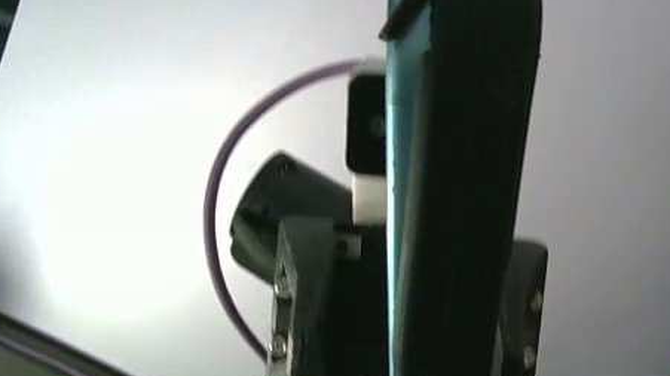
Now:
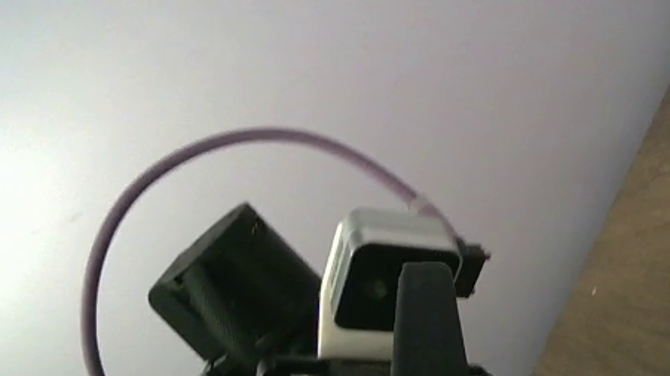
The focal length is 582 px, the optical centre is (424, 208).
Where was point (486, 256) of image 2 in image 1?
moved
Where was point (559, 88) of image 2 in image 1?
out of view
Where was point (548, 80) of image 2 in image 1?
out of view
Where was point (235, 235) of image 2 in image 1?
moved
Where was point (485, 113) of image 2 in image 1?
[645, 24]
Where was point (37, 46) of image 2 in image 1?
[207, 13]
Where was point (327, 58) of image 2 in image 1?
out of view
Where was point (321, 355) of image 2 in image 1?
moved
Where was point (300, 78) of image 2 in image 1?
hidden
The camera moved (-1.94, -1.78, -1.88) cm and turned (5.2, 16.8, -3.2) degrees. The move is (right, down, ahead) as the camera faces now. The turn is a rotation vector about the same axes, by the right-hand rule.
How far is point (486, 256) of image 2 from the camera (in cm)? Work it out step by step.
Same point in image 1: it moved, so can't triangulate
Depth ≈ 22.3 cm
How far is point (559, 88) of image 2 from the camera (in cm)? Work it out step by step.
Same point in image 1: out of view, so can't triangulate
Depth ≈ 77.4 cm
